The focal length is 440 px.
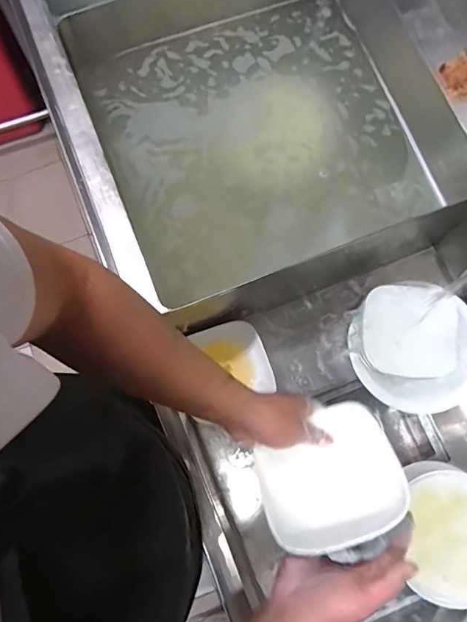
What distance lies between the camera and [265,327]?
78.9 centimetres

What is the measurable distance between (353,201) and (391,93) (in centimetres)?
26.2

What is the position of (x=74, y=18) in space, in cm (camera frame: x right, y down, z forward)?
(-25.5, -46.5, 72.9)

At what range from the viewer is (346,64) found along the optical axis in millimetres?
857

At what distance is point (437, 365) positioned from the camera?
0.699 m

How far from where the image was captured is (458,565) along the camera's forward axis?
2.095 feet

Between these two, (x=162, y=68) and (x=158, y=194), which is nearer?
(x=158, y=194)

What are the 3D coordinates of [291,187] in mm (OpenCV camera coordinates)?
(96, -204, 759)

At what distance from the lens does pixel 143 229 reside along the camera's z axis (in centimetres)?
71.2

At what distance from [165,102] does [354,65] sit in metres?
0.356

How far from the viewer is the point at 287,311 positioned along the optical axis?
2.637 feet

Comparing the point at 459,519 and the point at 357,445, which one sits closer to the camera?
the point at 357,445

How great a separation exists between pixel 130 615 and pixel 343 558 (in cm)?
29.9

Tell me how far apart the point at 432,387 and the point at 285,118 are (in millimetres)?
541

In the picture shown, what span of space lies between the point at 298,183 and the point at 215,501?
1.817ft

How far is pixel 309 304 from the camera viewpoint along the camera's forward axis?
813mm

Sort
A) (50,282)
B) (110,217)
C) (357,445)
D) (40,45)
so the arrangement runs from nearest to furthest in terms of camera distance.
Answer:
(50,282) → (357,445) → (110,217) → (40,45)

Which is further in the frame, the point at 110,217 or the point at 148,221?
the point at 148,221

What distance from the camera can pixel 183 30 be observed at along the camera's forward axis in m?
0.840

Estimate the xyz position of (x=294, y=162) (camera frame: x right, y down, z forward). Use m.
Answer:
(0.103, -0.249, 0.773)

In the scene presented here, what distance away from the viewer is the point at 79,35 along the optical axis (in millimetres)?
748

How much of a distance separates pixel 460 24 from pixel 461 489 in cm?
70.6

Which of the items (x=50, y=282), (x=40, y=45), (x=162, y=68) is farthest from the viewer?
(x=162, y=68)
